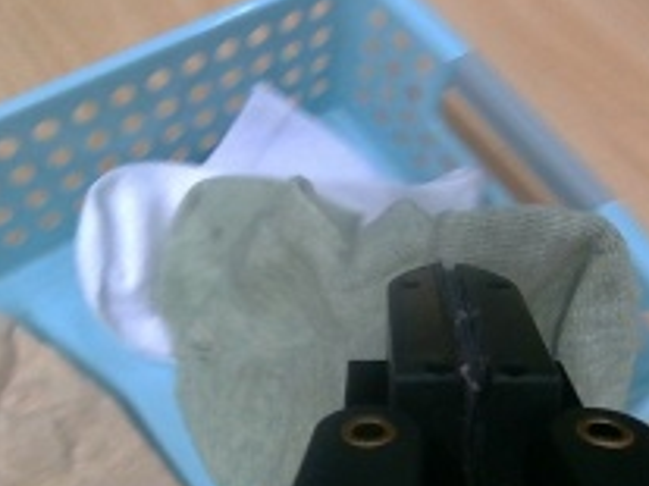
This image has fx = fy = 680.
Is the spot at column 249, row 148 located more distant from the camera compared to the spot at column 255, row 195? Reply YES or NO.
YES
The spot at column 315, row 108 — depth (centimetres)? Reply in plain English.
Judging by eye, the spot at column 315, row 108 is 34.1 cm from the camera.
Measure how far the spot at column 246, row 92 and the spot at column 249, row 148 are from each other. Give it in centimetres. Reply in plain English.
The distance from the spot at column 246, row 92 to the spot at column 249, row 148 is 2.4 cm.
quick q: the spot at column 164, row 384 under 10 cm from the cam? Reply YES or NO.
NO
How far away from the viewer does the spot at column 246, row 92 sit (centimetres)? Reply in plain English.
Looking through the camera, the spot at column 246, row 92 is about 30.3 cm away.
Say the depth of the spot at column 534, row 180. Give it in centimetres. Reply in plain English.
From where the picture was taken, the spot at column 534, row 180 is about 25.8 cm away.
